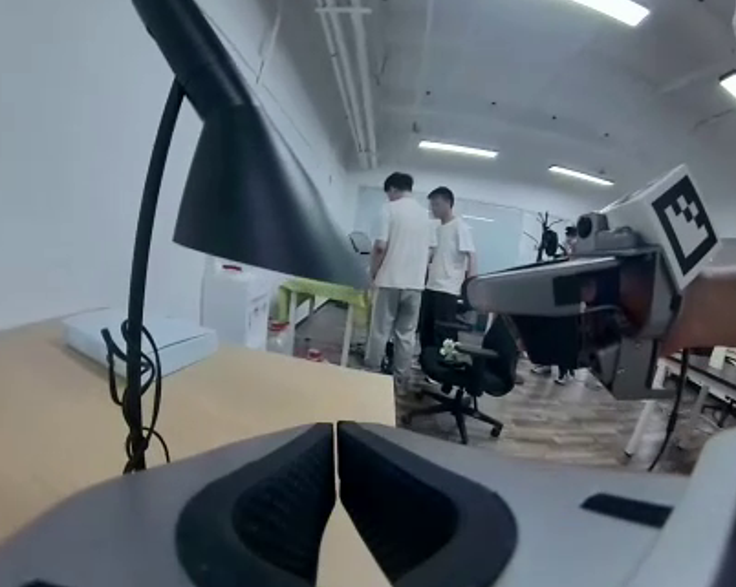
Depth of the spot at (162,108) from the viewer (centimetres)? 79.6 cm.
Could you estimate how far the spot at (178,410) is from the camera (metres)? 0.387 m.
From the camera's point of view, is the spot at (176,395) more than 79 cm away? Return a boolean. False
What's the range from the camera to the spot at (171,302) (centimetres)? 110.5 cm.
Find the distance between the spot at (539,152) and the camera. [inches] 175.2 in.
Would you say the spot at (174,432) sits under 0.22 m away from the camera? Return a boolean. False
